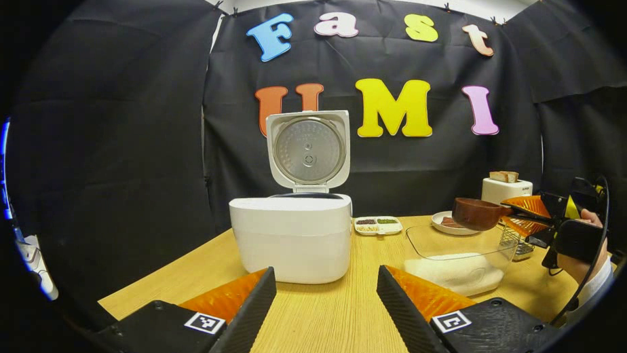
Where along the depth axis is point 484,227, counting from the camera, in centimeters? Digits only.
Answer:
25.9
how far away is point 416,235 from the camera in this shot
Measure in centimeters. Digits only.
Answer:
60.7
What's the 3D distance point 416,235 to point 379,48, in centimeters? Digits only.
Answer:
97.3
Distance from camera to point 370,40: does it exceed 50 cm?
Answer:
yes
